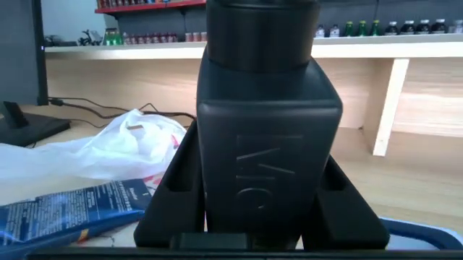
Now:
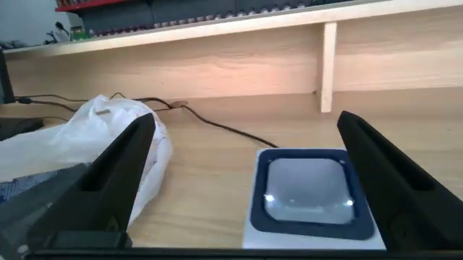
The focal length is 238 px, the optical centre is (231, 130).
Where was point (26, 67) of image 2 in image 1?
[62, 67]
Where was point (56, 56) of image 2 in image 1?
[93, 60]
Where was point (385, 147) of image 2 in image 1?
on the gripper
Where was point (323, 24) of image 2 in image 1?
[394, 58]
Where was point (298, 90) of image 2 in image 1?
[343, 124]
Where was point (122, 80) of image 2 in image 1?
[154, 90]
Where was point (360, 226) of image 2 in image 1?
out of view
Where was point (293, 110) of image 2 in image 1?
[340, 148]
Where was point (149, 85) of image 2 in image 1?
[181, 99]
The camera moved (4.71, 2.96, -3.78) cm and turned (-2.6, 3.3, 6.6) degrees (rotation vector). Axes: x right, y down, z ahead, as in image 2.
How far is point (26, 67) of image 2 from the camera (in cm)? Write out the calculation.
In image 1: (62, 67)
Lens distortion: small
With the camera's turn undone = (62, 67) rotated by (2.6, -3.3, -6.6) degrees = (31, 74)
Parallax in y = 74 - 67 = 7 px, too small to triangulate
Depth ≈ 69.2 cm
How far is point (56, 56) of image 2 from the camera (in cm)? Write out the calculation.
In image 1: (93, 60)
Lens distortion: small
With the camera's turn undone = (93, 60) rotated by (2.6, -3.3, -6.6) degrees = (64, 63)
Parallax in x = 64 - 56 = 8 px, too small to triangulate
Depth ≈ 64.7 cm
